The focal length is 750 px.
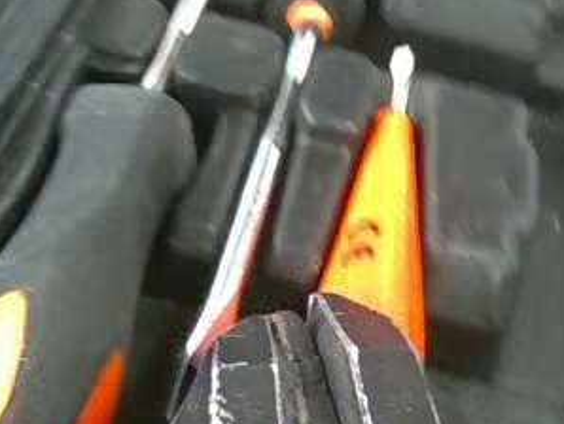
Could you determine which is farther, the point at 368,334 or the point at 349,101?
the point at 349,101

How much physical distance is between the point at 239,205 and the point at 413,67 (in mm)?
63

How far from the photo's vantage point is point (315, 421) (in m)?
0.069

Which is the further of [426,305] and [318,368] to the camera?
[426,305]

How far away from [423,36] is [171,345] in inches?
3.50

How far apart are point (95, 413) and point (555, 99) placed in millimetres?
122

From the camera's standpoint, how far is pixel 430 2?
0.163m

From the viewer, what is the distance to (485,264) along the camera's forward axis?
117 mm

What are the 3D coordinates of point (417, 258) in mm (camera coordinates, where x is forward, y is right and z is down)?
(118, 21, 8)

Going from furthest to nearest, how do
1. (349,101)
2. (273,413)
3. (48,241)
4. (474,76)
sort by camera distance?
(474,76)
(349,101)
(48,241)
(273,413)

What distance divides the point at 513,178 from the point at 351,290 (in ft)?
0.115

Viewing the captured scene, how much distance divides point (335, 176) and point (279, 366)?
59 mm

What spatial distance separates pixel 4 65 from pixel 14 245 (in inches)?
1.40

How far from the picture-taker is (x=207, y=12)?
0.523 ft

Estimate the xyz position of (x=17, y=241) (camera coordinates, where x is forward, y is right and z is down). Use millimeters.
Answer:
(100, -36, 4)

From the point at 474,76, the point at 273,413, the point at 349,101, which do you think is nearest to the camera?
the point at 273,413

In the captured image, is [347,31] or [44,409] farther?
[347,31]

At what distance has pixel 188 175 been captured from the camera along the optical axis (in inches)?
4.85

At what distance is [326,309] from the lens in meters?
0.092

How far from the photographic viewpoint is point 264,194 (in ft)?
0.405

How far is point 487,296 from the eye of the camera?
11.7 cm

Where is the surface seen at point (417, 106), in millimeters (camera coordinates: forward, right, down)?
(138, 24, -18)

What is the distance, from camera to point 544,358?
129 mm
